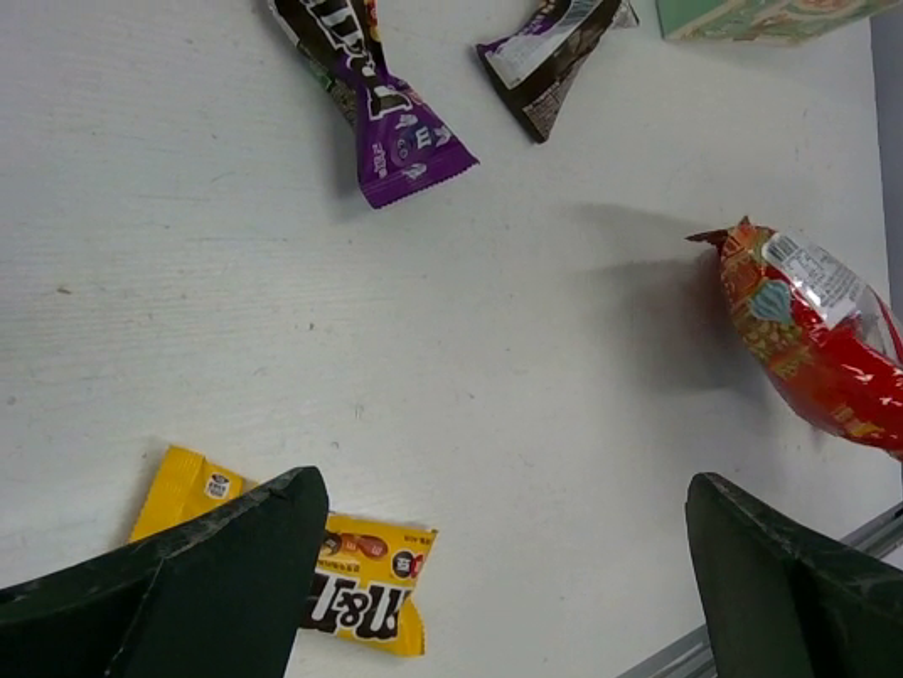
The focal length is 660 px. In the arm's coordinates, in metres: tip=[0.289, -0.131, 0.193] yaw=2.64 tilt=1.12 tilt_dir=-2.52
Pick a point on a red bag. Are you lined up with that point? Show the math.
Red bag: pixel (829, 341)
Spot straight below the gripper: (239, 470)
Error right in the picture ≈ 0.277 m
Error up in the picture ≈ 0.071 m
Picture right, in the arm's axes = (cos(yaw), sin(yaw)) = (cos(2.64), sin(2.64)) = (-0.877, 0.481)
Picture up, in the arm's axes = (-sin(yaw), cos(yaw)) = (-0.481, -0.877)
Move = error right × picture right + error up × picture up = 0.277 × (-0.877, 0.481) + 0.071 × (-0.481, -0.877) = (-0.277, 0.071) m
Target = tip + move = (0.289, -0.131) + (-0.277, 0.071) = (0.012, -0.060) m
Distance to move = √((-0.277)² + 0.071²) = 0.286 m
Lined up (within 0.02 m)? 0.286 ≥ 0.02, so no
